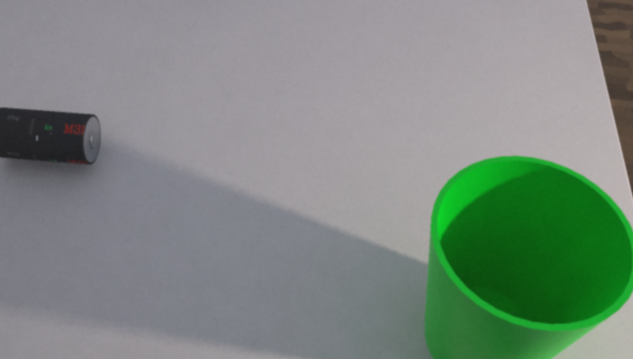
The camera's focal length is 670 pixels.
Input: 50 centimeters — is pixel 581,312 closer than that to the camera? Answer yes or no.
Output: Yes.
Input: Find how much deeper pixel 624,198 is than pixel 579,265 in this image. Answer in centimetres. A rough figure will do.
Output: 11 centimeters.
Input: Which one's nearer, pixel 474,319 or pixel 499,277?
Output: Pixel 474,319 is in front.
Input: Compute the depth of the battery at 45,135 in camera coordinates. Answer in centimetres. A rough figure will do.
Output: Depth: 42 centimeters.
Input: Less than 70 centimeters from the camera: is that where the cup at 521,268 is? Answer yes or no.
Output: Yes.
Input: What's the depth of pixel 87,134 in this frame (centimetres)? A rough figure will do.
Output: Around 43 centimeters.
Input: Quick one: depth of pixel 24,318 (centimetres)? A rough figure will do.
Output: Approximately 38 centimeters.
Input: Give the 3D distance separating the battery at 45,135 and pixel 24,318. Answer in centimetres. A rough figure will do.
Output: It's about 11 centimeters.
